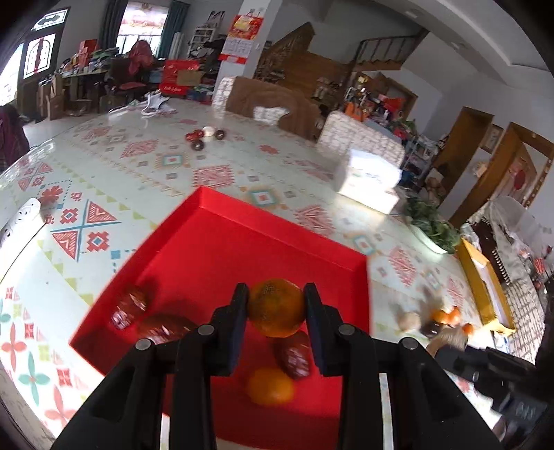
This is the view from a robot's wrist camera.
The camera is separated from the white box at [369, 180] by 41.9 cm.
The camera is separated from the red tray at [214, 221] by 26.6 cm.
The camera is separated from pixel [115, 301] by 14.0 cm.
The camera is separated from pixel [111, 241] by 19.3 cm.
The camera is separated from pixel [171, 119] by 48.9 cm.
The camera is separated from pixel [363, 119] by 232.7 cm.
